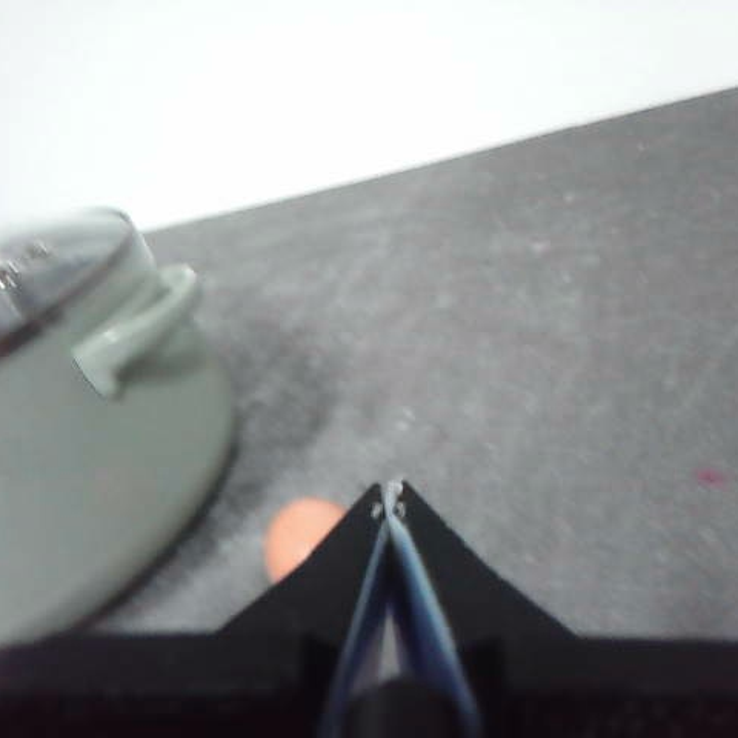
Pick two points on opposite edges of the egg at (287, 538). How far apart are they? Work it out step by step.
Real size ~ 3.6 cm
Endpoints: (264, 562), (326, 500)
Size in the image = sqrt((326 - 264)**2 + (562 - 500)**2) = 88 px
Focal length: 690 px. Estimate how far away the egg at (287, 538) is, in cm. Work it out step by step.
Distance = focal length * real size / size in the image = 690 * 3.6 / 88 = 28.2 cm
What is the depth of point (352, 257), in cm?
62.2
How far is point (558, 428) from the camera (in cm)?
34.1
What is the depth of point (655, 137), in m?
0.624
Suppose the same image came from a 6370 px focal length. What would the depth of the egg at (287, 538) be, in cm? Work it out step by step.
Distance = focal length * real size / size in the image = 6370 * 3.6 / 88 = 260.6 cm
